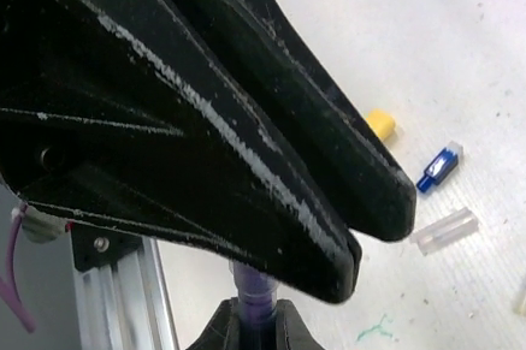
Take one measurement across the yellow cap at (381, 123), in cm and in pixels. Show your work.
True size ≈ 2.4 cm
Edge pixels: (370, 112), (392, 134)
Size in the image = √((392 - 370)² + (134 - 112)²) = 31 px
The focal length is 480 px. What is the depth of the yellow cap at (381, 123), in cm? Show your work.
Distance from the camera = focal length · true size / size in the image = 480 · 2.4 / 31 = 37.2 cm
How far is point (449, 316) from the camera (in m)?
0.30
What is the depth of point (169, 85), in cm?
6.8
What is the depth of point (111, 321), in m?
0.41
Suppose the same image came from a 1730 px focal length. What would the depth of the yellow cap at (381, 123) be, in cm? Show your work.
Distance from the camera = focal length · true size / size in the image = 1730 · 2.4 / 31 = 133.9 cm
